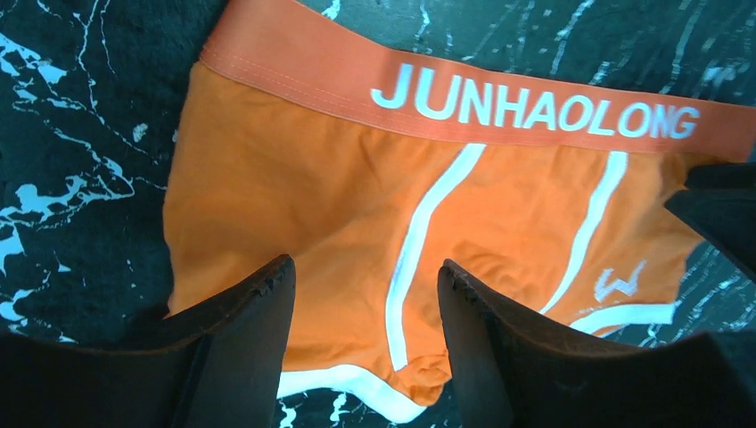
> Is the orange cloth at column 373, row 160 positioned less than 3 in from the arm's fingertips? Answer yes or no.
yes
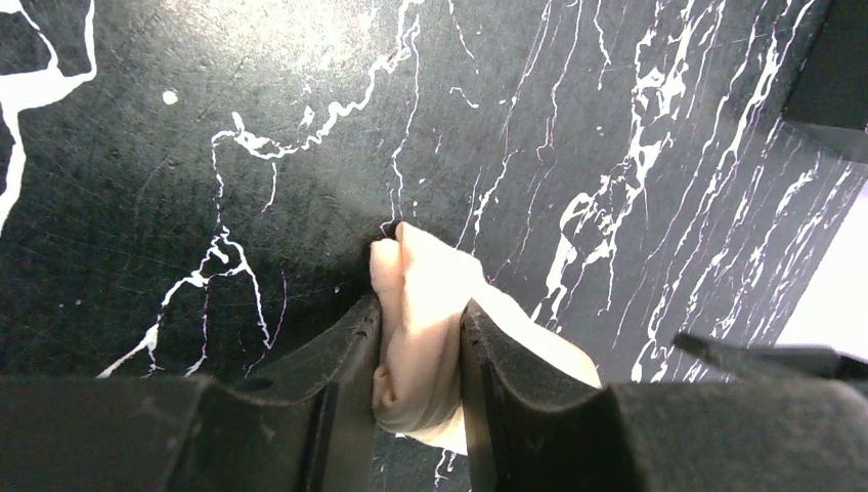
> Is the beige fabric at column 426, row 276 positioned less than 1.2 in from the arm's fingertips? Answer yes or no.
yes
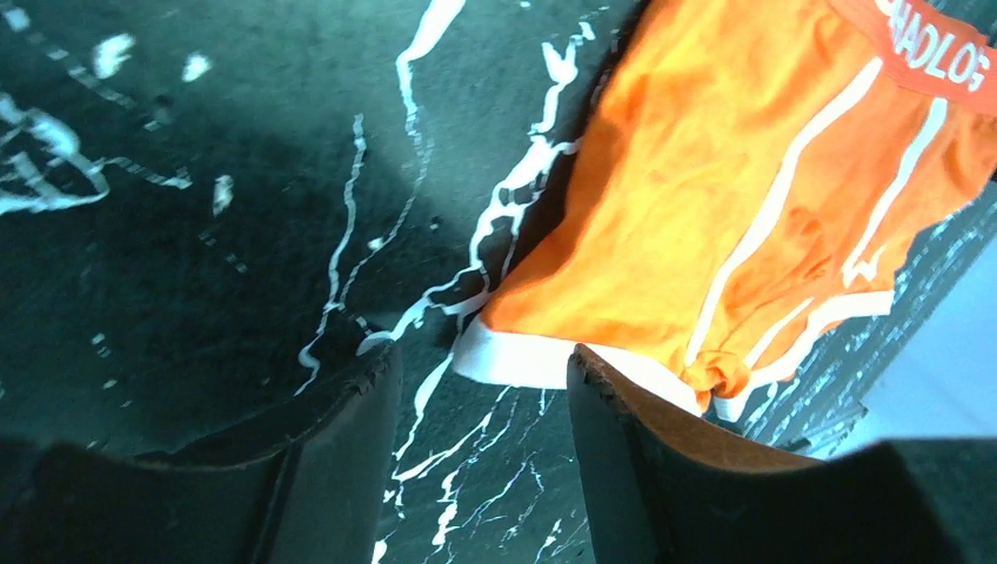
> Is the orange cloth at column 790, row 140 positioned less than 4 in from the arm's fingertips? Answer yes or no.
no
